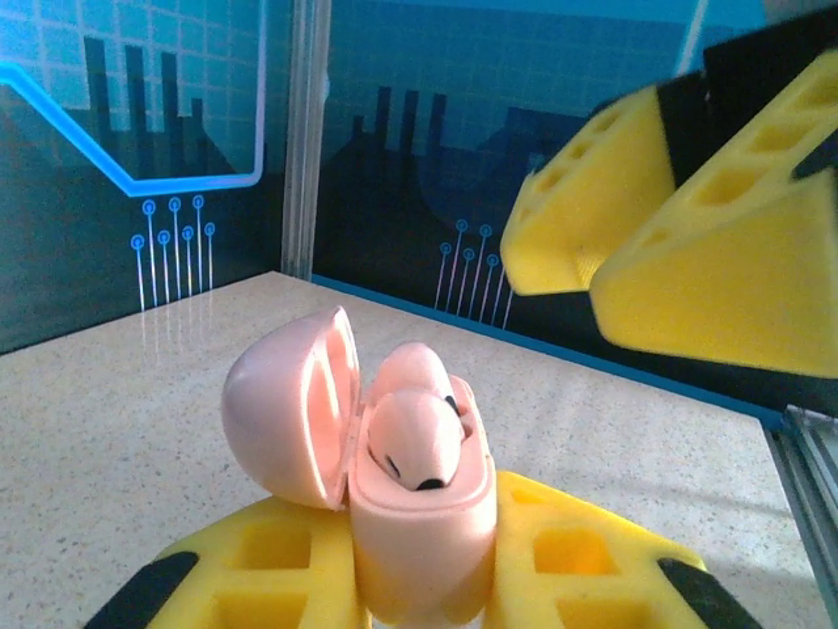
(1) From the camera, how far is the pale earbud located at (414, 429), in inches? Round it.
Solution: 3 inches
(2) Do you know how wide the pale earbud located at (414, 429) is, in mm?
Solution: 13 millimeters
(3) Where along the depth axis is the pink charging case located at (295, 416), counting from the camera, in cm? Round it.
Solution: 6 centimeters
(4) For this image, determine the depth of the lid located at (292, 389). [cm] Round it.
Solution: 6 centimeters
